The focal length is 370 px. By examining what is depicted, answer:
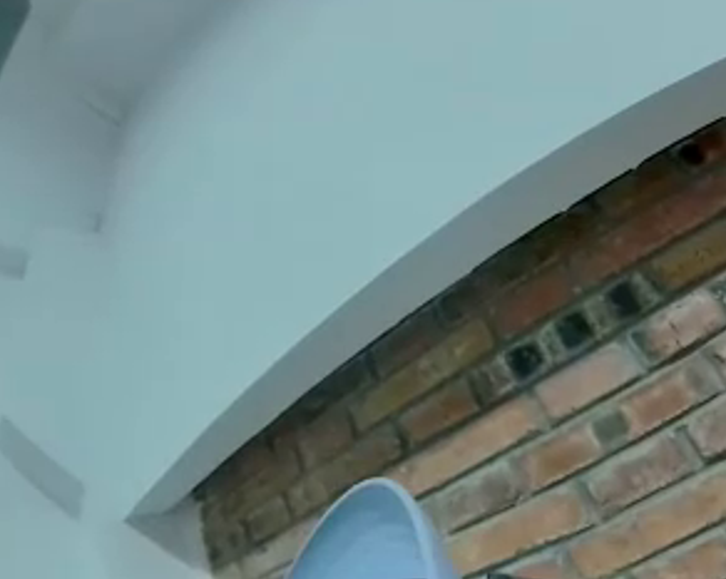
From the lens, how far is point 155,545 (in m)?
0.625

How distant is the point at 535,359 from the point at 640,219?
0.212 m

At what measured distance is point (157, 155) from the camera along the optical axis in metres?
0.834

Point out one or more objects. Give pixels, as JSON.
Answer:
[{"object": "plate", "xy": [369, 533]}]

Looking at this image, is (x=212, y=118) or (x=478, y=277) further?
(x=212, y=118)

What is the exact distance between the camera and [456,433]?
1.393 ft

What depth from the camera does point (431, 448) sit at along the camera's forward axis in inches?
17.23

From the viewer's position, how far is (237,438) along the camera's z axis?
0.558 meters

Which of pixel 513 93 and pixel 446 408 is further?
pixel 446 408

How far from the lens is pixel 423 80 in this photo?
424mm

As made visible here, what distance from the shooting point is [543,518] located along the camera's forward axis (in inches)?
12.66

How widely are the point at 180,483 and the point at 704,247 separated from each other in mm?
845

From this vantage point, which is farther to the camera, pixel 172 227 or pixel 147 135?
pixel 147 135

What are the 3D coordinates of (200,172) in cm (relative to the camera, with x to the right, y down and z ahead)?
(-27.1, -19.9, 64.8)

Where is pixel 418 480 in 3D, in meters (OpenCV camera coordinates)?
(0.064, 0.240, 0.432)

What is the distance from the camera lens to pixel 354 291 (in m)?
0.388

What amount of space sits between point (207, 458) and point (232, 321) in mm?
257

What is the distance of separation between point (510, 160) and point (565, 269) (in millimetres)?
161
